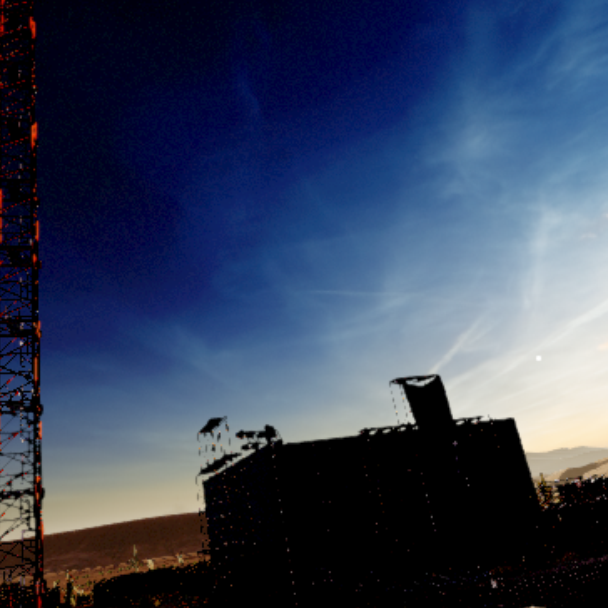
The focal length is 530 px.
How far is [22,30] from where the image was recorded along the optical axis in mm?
41604

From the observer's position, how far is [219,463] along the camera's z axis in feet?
164

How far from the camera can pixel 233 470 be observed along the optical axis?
1884 inches

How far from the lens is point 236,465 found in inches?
1934

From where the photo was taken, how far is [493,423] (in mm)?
49218

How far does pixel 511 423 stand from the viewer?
164 ft
